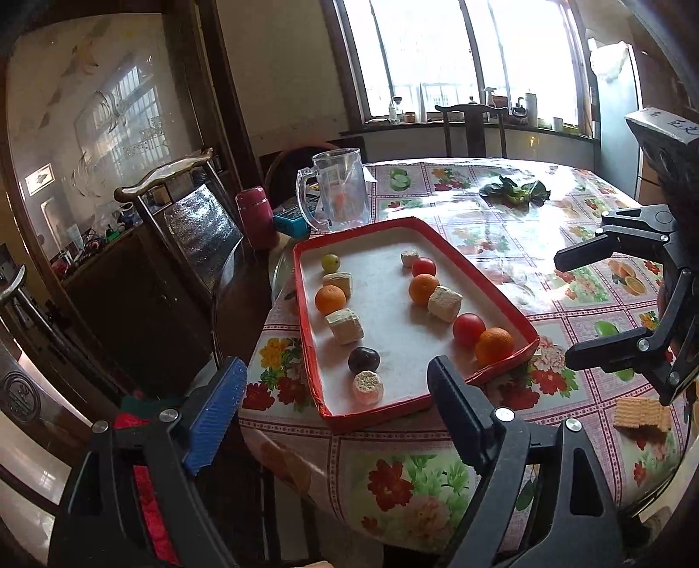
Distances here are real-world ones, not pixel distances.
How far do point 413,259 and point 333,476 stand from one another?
276mm

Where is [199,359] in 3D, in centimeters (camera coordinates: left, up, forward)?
(68.6, -36.8, 120.0)

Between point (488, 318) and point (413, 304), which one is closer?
point (488, 318)

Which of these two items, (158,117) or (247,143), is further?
(247,143)

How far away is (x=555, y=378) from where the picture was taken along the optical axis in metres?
0.177

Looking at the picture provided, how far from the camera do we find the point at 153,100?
39.82 inches

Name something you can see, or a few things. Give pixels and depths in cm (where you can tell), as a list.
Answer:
- clear glass pitcher (336, 194)
- maroon flask (255, 216): 53.2 cm
- wafer biscuit (640, 413)
- fruit-and-flower oilcloth (568, 271)
- dark plum (364, 359): 22.6 cm
- orange (493, 346): 19.4 cm

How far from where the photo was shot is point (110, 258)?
0.779 m

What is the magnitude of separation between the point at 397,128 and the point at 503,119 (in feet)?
2.403

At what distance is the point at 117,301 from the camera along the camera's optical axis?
81.6 centimetres

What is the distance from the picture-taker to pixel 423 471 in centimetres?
15.6

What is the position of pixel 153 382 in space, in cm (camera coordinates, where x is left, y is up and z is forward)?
(83.9, -43.8, 97.4)

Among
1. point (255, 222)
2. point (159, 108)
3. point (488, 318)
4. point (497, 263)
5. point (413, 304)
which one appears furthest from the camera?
point (159, 108)

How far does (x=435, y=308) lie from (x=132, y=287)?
1.122 m

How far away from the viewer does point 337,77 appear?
4.556 ft

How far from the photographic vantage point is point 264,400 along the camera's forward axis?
9.60 inches

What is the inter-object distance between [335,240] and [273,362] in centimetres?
22.4

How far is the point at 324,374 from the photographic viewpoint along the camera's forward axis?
243 millimetres
